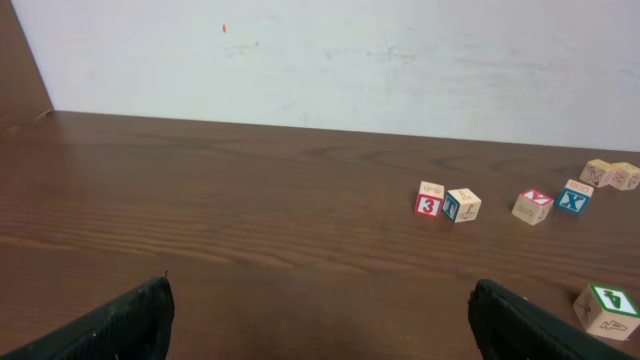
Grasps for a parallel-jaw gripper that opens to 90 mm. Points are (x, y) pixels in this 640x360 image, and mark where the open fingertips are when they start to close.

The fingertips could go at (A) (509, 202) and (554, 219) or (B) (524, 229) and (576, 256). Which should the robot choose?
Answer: A

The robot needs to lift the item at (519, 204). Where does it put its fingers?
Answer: [[506, 203], [550, 225]]

